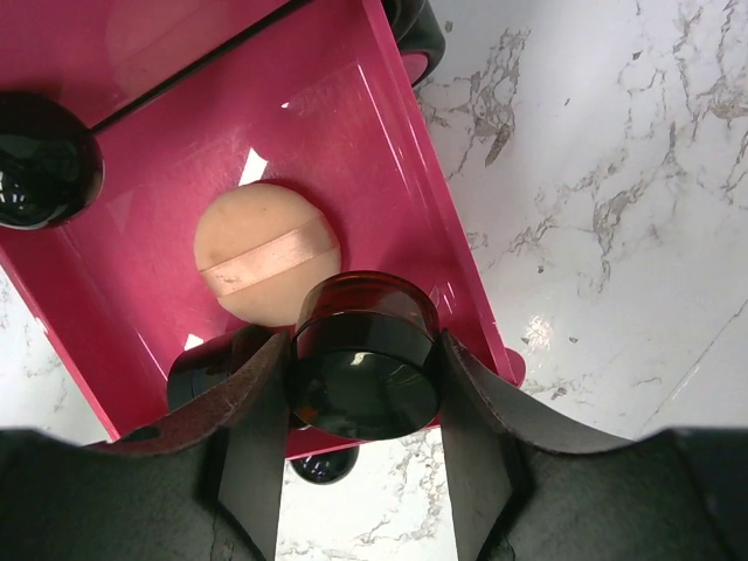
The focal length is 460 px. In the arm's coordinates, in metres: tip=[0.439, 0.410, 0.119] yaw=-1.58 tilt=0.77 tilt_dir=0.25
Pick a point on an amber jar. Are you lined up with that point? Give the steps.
Amber jar: pixel (359, 382)
Where the gripper would land if it went straight down: (365, 345)
Gap right in the image ≈ 0.004 m
Gap up in the image ≈ -0.003 m
Image right, in the arm's axes = (cos(yaw), sin(yaw)) = (cos(-1.58), sin(-1.58)) = (-0.009, -1.000)
Image up, in the arm's axes = (-sin(yaw), cos(yaw)) = (1.000, -0.009)
Move = gap right * image right + gap up * image up = 0.004 * (-0.009, -1.000) + (-0.003) * (1.000, -0.009) = (-0.003, -0.004) m
Target = tip + move = (0.439, 0.410) + (-0.003, -0.004) = (0.436, 0.406) m
Distance to move = sqrt((-0.003)^2 + (-0.004)^2) = 0.005 m
Lined up (within 0.02 m)? 0.005 < 0.02, so yes
